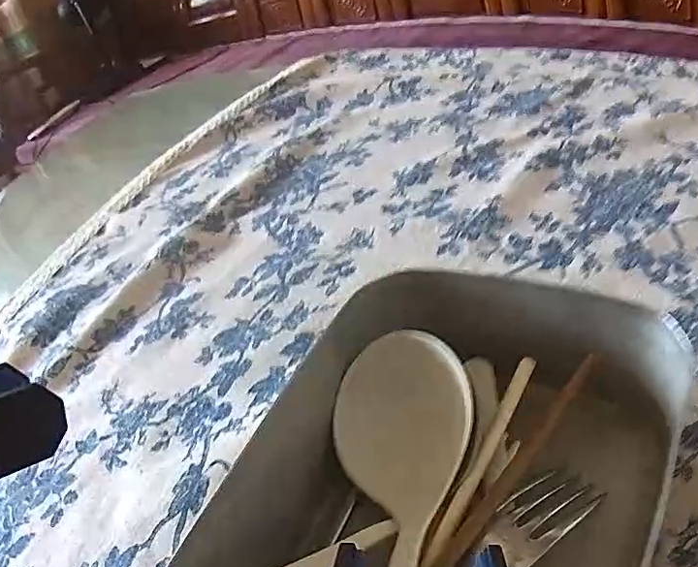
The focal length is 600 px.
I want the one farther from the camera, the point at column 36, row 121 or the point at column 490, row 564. The point at column 36, row 121
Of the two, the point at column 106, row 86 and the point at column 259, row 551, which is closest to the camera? The point at column 259, row 551
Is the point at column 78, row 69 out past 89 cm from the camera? Yes
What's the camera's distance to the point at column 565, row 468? 19.7 cm
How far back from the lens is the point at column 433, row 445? 19.2 cm
